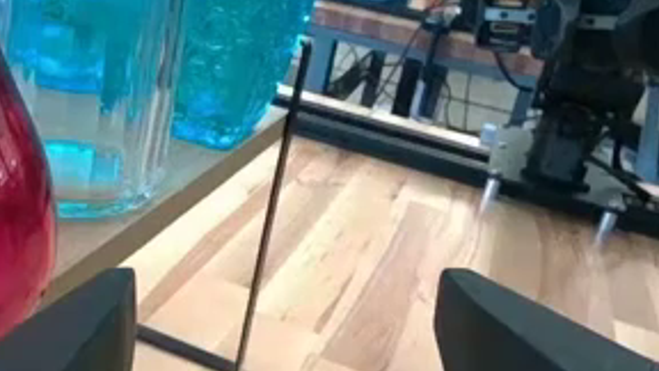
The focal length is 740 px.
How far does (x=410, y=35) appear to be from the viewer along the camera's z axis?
1814 mm

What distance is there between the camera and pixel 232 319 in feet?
1.437

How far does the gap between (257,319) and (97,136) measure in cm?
26.8

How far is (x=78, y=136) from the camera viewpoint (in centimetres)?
19.2

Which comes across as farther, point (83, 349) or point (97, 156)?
point (97, 156)

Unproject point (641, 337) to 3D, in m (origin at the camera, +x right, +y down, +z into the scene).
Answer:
(0.210, 0.103, 0.538)

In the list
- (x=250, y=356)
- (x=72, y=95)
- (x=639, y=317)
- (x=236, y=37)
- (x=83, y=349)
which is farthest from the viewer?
(x=639, y=317)

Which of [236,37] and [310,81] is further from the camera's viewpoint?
[310,81]

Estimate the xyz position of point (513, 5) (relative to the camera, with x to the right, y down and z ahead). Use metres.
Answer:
(0.140, -0.139, 0.595)

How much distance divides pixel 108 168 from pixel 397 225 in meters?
0.443

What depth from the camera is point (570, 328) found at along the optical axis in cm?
8.9

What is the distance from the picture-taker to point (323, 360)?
1.381ft

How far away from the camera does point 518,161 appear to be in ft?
2.537

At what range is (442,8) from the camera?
6.416ft

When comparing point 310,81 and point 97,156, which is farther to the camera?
point 310,81

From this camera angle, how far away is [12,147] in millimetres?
126

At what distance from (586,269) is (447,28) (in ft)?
4.170

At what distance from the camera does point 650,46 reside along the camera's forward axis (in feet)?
1.767

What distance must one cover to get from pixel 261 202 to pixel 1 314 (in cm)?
48.1

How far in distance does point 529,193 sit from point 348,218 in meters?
0.215

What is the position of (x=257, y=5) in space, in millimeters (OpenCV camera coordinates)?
(-25, -62, 254)

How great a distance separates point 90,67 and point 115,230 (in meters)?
0.045

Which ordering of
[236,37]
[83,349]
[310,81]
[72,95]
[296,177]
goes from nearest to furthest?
[83,349] < [72,95] < [236,37] < [296,177] < [310,81]
